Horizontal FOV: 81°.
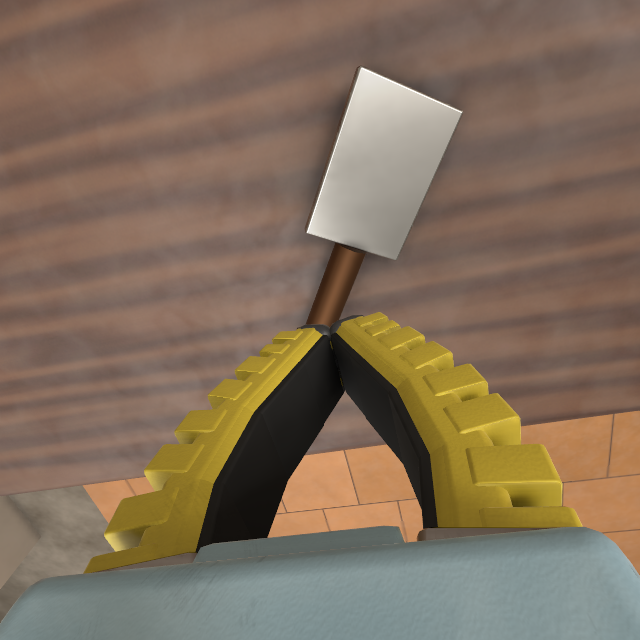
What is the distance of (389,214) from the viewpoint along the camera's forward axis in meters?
0.251

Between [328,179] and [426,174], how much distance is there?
0.209 ft

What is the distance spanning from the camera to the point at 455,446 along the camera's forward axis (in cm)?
7.0

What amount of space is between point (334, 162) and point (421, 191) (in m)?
0.061

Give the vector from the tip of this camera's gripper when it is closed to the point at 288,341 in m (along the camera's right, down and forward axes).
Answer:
(-0.017, -0.006, -0.011)

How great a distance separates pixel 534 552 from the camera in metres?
0.041

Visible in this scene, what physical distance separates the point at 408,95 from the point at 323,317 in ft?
0.489

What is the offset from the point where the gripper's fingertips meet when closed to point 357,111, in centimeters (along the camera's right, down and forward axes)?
(1.5, -13.6, 8.0)

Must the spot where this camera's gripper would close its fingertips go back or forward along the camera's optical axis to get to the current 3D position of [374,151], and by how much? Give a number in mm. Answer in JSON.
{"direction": "forward", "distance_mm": 92}

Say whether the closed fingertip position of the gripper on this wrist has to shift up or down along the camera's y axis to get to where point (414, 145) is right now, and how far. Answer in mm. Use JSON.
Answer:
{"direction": "up", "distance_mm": 122}

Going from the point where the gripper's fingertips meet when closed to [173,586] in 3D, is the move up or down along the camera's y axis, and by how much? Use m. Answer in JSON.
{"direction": "down", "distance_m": 0.020}

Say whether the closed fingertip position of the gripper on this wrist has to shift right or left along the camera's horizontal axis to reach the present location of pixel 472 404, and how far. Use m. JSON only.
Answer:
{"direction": "right", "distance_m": 0.025}

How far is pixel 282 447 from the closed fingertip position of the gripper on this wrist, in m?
0.043

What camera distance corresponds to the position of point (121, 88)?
9.52 inches

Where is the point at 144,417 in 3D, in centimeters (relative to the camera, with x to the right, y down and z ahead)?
(-16.7, 9.3, 35.8)

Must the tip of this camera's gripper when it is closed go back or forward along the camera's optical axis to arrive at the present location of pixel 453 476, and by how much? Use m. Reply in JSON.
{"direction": "back", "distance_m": 0.075}

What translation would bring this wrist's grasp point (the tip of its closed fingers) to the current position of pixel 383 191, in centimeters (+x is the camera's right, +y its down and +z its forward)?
(3.4, -9.7, 10.4)

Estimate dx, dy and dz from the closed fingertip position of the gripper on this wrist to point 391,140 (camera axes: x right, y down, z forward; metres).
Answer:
(0.037, -0.123, 0.090)

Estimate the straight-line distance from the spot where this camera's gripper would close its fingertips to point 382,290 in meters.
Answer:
0.158

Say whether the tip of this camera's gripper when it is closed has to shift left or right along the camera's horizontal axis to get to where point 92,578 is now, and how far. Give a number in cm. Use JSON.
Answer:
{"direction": "left", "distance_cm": 3.8}
